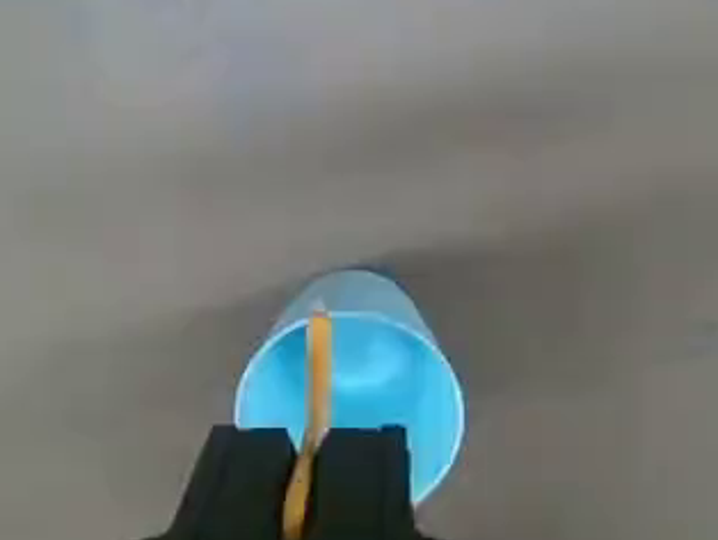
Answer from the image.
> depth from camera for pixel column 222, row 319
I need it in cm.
37.5
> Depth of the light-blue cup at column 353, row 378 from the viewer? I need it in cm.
37.1
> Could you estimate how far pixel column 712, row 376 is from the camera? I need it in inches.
15.1
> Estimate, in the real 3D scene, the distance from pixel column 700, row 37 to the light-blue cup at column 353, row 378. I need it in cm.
19.6
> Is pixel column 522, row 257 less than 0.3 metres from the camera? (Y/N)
N.
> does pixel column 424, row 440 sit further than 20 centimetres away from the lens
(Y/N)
Y.
